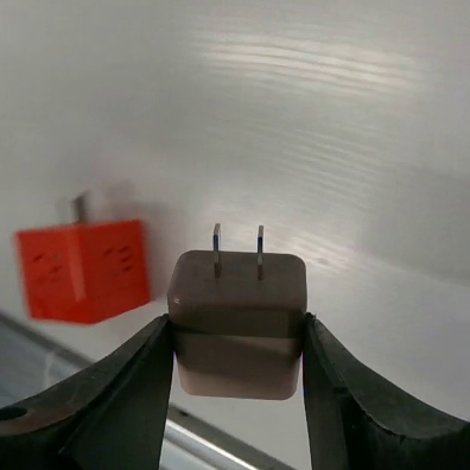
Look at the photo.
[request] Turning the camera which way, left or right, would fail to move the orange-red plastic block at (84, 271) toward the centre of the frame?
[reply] Right
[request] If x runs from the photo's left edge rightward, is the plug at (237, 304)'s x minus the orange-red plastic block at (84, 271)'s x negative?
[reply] No
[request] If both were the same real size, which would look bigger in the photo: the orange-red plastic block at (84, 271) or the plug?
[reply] The plug
